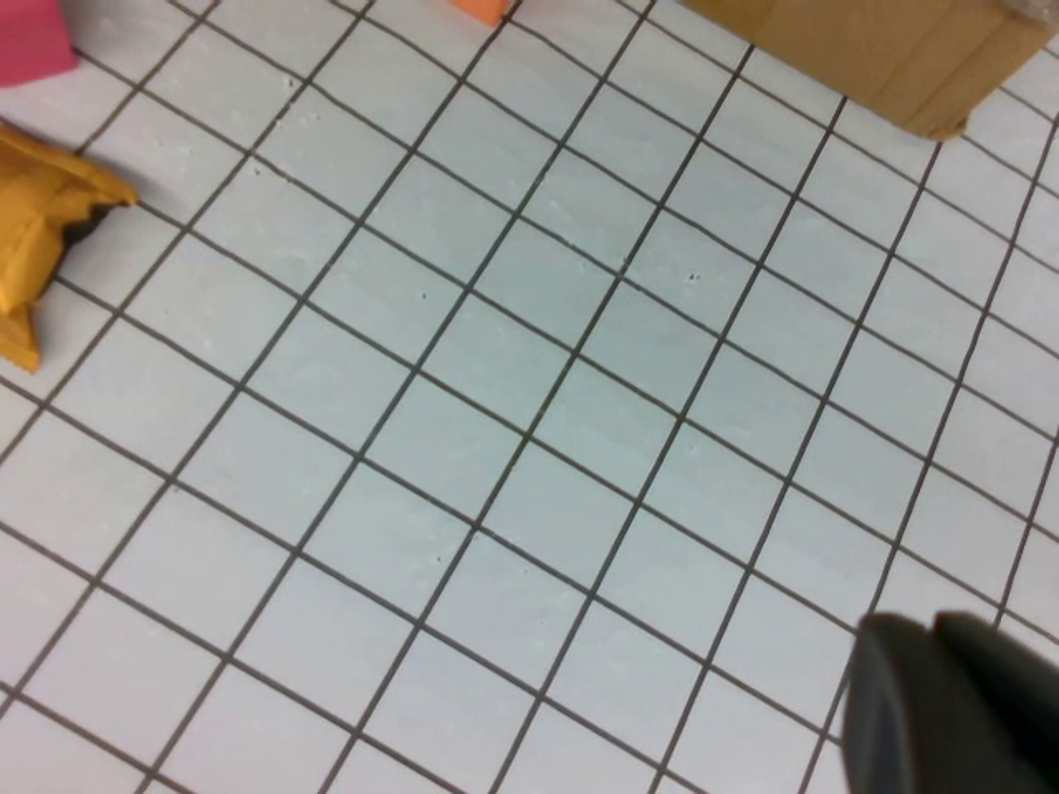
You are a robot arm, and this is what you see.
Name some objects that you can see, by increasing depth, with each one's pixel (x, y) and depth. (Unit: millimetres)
yellow snack bag: [50, 196], 321 mm
brown cardboard box: [922, 65], 413 mm

